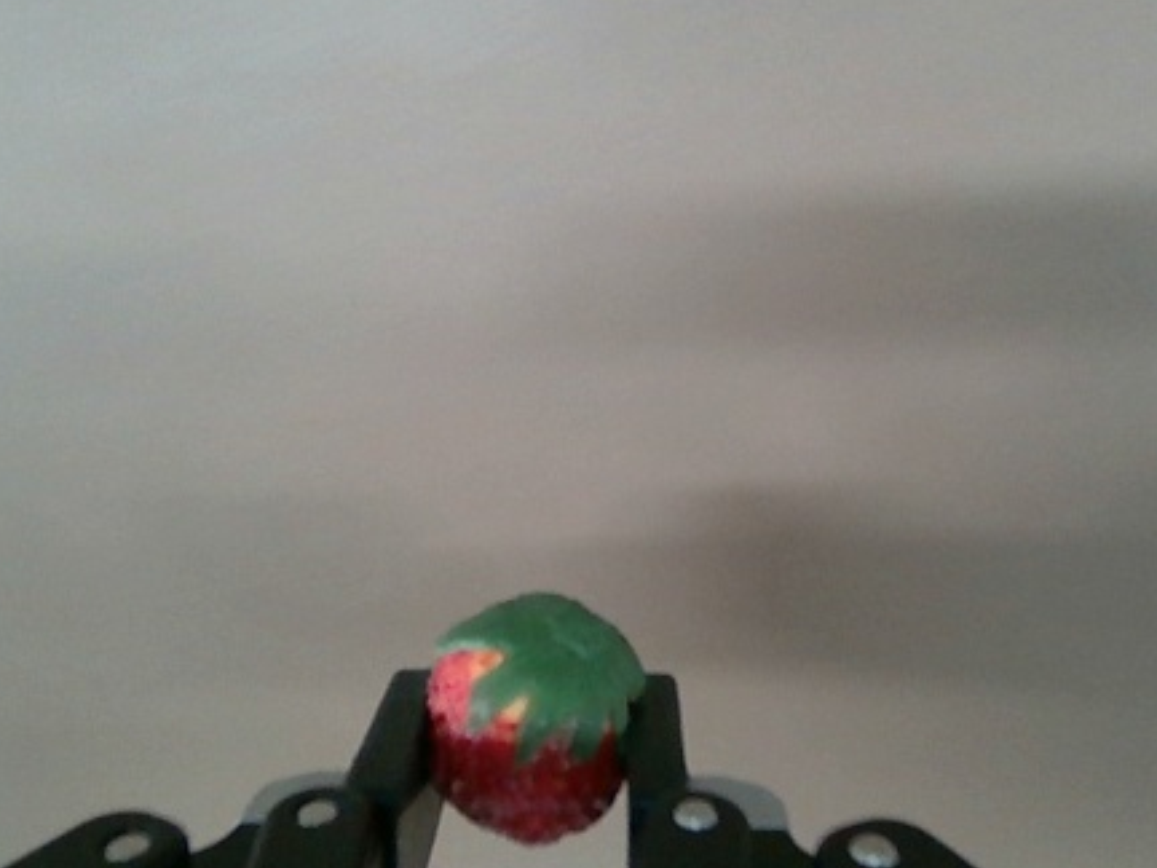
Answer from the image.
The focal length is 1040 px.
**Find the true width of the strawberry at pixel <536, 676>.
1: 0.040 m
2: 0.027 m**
2

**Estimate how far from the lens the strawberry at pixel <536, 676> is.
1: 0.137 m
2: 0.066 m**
1

